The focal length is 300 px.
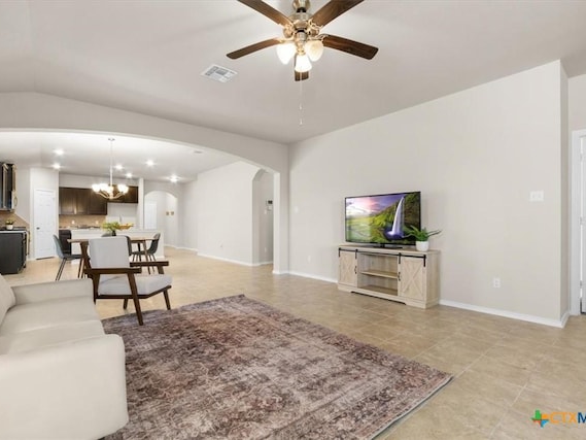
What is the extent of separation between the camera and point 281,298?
4.41 metres

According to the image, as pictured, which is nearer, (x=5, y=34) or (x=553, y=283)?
(x=5, y=34)

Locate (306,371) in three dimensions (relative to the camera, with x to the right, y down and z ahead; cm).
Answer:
(10, 113, 223)

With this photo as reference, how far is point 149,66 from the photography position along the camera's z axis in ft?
10.3

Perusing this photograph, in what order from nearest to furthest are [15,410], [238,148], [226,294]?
[15,410] < [226,294] < [238,148]

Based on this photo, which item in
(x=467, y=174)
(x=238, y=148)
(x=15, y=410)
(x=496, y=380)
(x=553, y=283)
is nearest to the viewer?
(x=15, y=410)

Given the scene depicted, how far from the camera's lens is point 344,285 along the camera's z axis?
15.9 feet

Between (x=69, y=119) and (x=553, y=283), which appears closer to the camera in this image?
(x=553, y=283)

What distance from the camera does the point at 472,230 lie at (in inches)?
150

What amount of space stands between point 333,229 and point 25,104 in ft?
15.8

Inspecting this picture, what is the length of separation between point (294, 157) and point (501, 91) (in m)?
3.82

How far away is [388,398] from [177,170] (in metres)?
9.04

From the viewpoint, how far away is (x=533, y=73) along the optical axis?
3.33 meters

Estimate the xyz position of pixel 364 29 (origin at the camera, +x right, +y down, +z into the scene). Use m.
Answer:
(0.61, -1.63, 2.57)

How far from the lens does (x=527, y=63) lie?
3211 mm

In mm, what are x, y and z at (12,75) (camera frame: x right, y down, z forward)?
(-3064, -1576, 3235)

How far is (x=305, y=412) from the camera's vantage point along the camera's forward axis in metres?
1.76

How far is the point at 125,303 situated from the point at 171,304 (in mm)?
562

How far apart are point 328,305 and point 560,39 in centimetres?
366

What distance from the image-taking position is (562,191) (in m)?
3.26

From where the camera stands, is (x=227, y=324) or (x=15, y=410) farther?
(x=227, y=324)

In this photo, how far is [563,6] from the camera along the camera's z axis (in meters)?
2.34

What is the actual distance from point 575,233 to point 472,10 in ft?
9.47
